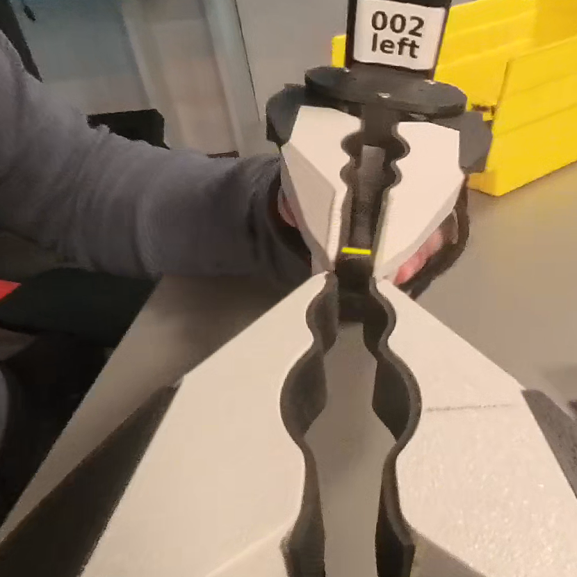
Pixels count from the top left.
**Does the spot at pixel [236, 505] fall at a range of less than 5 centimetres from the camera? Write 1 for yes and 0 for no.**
0

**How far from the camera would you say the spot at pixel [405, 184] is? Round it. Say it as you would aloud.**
Seventeen centimetres

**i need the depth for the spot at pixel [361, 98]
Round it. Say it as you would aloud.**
Twenty-four centimetres

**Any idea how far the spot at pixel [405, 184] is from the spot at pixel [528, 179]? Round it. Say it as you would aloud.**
Thirty-one centimetres

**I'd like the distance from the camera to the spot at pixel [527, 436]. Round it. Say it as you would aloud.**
Eight centimetres

